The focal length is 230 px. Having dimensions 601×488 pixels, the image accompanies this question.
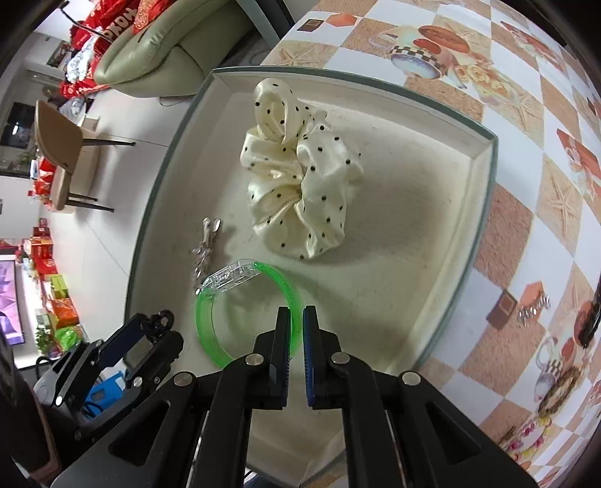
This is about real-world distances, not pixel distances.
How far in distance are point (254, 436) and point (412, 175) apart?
0.815ft

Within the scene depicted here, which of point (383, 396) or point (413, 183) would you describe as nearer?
point (383, 396)

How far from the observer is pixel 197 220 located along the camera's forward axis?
17.4 centimetres

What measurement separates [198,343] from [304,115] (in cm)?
18.6

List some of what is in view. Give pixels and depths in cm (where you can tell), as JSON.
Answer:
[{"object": "tray", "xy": [482, 210], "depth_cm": 8.8}, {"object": "green bangle", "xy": [210, 330]}]

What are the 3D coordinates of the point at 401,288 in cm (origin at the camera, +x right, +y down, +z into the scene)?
(6.5, 2.0, 12.9)

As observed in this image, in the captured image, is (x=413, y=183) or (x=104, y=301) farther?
(x=104, y=301)

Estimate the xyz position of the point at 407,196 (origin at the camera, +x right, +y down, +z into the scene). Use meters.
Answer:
(0.069, -0.037, 0.127)

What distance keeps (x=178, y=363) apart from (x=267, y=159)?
0.643 ft

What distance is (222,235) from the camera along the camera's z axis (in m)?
0.166

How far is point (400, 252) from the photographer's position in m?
0.129

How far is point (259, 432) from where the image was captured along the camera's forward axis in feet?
0.534

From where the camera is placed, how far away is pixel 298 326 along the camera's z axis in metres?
0.133

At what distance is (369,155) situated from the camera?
0.437 ft

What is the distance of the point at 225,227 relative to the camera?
0.542ft

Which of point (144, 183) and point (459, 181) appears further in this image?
point (144, 183)

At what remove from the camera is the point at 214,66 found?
2.168 feet

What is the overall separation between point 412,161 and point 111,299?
1.675 metres
